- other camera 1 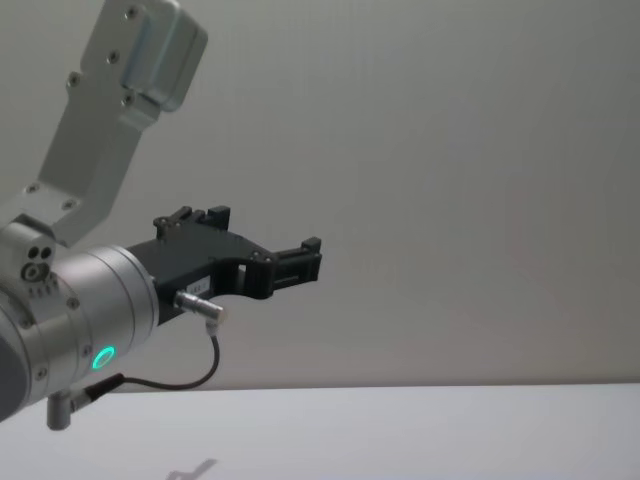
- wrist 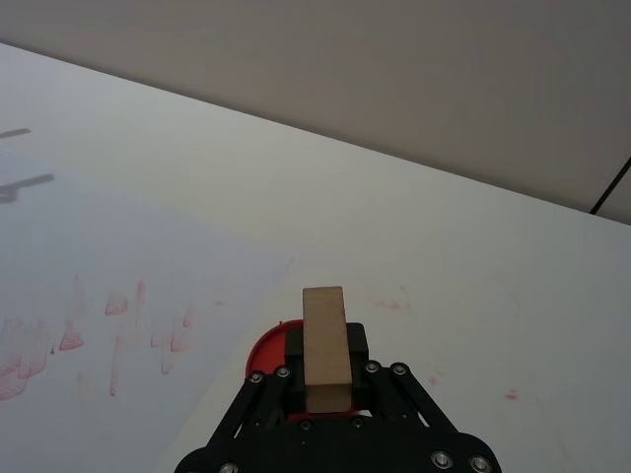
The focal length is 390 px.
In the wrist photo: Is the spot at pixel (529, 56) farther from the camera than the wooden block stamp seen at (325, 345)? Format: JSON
{"value": true}

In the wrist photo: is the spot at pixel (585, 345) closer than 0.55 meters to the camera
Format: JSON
{"value": true}

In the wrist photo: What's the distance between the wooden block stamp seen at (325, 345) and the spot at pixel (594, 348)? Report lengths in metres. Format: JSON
{"value_m": 0.208}

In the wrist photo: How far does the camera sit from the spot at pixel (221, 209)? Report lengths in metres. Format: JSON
{"value_m": 0.306}

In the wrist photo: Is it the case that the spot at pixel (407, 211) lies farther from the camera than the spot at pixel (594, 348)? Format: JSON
{"value": true}

